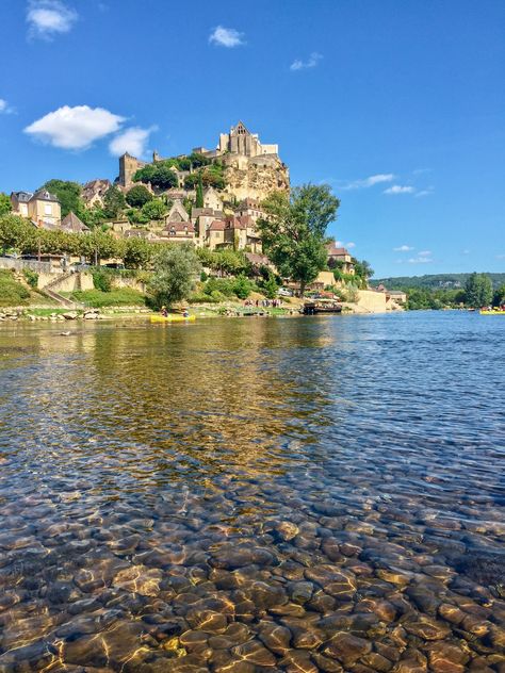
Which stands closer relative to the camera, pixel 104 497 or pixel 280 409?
pixel 104 497

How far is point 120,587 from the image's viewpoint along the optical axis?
509 centimetres

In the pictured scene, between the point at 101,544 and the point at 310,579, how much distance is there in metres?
2.55

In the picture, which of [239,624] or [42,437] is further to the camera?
[42,437]

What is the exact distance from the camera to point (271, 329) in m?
51.2

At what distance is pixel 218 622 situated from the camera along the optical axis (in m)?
4.55

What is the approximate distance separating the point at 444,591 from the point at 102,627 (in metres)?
3.34

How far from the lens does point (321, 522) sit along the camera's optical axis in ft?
21.2

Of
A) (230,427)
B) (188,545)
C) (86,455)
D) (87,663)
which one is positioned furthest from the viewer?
(230,427)

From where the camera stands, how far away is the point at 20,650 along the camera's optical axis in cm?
419

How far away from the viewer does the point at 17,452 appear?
31.6ft

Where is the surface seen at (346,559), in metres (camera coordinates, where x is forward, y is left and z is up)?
(5.56, -1.07, -2.52)

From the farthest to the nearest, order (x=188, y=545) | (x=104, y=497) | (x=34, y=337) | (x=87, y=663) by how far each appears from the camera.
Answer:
(x=34, y=337), (x=104, y=497), (x=188, y=545), (x=87, y=663)

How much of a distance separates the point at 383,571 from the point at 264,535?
1.50m

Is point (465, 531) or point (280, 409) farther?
point (280, 409)

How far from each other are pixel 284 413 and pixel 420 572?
25.4 ft

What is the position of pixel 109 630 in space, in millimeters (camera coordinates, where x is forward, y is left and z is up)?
(4422, 1289, -2651)

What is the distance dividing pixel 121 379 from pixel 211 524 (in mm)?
12937

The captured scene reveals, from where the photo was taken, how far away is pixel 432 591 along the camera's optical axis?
4961mm

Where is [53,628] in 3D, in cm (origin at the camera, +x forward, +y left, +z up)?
(444, 180, -264)

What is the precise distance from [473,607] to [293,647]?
1829 mm

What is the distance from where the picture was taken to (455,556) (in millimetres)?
5594

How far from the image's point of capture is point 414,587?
504 cm
